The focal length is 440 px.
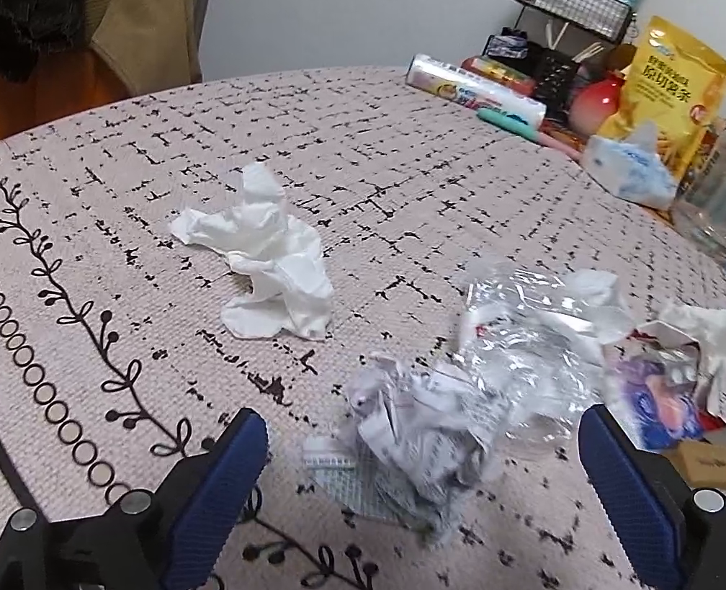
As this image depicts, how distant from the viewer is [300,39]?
1.273m

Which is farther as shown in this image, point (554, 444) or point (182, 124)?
point (182, 124)

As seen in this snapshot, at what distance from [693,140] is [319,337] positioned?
74.1 cm

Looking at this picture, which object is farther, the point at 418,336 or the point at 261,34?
the point at 261,34

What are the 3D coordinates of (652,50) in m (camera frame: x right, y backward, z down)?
(0.467, -0.540, -0.416)

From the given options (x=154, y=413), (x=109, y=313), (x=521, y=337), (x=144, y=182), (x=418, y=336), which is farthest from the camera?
(x=144, y=182)

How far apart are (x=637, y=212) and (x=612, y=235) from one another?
0.475ft

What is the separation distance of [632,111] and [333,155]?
1.847 ft

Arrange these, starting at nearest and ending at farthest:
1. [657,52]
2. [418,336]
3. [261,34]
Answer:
1. [418,336]
2. [657,52]
3. [261,34]

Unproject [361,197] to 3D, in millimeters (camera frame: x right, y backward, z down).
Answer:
(-1, -306, -68)

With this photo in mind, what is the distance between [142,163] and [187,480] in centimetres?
26.1

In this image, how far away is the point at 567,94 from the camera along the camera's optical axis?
749 millimetres

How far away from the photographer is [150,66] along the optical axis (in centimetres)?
48.6

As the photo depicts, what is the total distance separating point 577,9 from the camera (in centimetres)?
69.1

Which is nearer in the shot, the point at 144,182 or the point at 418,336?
the point at 418,336

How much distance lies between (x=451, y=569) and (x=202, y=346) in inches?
5.35

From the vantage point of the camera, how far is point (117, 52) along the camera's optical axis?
0.461m

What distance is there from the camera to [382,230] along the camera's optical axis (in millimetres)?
285

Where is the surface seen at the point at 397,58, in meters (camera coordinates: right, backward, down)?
(0.080, -1.124, -0.666)

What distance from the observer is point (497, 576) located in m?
0.138

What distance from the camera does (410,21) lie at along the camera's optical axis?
105.1 centimetres

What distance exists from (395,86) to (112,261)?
47.6 centimetres

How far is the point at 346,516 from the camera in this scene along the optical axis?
14.6 centimetres
